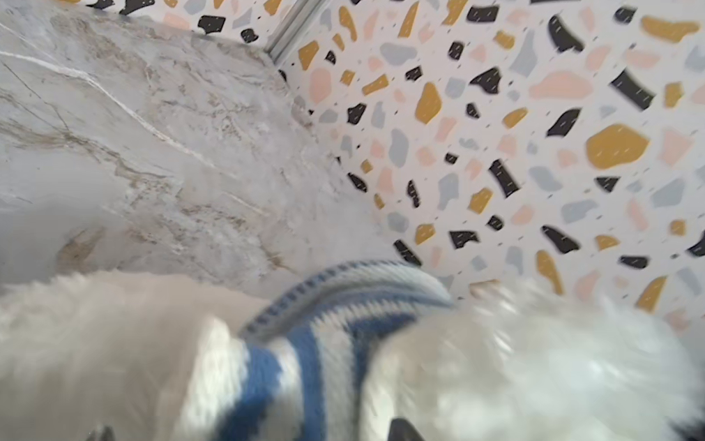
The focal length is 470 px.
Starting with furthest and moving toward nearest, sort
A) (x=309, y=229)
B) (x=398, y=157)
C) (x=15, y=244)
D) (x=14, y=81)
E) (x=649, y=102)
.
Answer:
(x=398, y=157)
(x=649, y=102)
(x=309, y=229)
(x=14, y=81)
(x=15, y=244)

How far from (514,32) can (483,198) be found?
0.235 meters

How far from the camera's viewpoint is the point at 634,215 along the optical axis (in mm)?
724

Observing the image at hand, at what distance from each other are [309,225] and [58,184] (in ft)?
1.076

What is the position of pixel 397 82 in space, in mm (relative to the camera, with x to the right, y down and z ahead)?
(68, -221, 827)

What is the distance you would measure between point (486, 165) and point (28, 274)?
25.80 inches

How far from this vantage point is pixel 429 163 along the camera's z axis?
0.820 meters

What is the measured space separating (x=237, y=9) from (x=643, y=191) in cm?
64.2

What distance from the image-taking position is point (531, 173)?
30.11 inches

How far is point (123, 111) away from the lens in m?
0.482

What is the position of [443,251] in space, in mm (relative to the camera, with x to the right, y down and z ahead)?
(136, 45, 825)

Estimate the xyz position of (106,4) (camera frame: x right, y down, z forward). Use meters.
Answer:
(-0.347, -0.285, 0.589)

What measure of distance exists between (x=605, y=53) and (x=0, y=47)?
75.4 cm

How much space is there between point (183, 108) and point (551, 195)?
537mm

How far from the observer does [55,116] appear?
408 millimetres

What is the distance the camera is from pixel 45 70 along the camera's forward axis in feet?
1.415

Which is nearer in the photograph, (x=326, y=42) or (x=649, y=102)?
(x=649, y=102)

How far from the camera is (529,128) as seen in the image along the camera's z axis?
75.9cm

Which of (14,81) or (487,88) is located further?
(487,88)

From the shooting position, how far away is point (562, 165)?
0.748m

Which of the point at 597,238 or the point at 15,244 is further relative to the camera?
the point at 597,238

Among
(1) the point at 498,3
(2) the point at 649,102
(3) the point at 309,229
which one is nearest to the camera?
(3) the point at 309,229

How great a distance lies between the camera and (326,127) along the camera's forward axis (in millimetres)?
889
